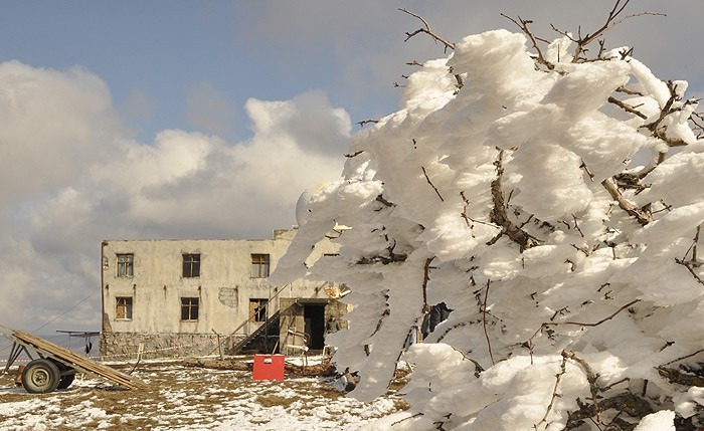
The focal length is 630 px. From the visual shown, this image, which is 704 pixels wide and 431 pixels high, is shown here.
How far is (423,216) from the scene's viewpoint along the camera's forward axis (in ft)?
8.06

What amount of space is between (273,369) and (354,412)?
7272 mm

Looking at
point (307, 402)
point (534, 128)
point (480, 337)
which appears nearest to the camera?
point (534, 128)

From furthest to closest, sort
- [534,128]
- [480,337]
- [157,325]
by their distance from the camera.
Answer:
[157,325] > [480,337] > [534,128]

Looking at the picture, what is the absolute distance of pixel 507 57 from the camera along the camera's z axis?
2100 mm

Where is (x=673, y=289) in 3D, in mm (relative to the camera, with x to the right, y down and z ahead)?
(1115, 258, 2172)

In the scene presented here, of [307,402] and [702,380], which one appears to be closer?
[702,380]

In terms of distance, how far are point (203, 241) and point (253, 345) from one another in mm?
6669

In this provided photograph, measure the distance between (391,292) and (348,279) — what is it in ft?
0.74

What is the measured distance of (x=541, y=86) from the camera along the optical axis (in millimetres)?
2217

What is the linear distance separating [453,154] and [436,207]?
27 cm

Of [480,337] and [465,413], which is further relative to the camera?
[480,337]

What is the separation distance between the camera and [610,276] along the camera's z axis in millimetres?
2389

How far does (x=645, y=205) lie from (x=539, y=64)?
2.80 ft

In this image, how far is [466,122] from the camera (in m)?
2.09

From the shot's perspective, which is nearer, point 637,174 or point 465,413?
point 465,413

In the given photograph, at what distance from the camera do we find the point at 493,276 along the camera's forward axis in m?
2.38

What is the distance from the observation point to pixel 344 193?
277 cm

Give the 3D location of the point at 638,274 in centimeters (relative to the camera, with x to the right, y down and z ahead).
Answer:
(102, 21, 222)

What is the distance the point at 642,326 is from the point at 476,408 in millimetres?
835

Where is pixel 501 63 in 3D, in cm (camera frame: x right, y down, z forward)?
(50, -51, 210)

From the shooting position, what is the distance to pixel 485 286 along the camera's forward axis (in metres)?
2.85

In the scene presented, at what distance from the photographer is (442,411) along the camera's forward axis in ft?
8.11
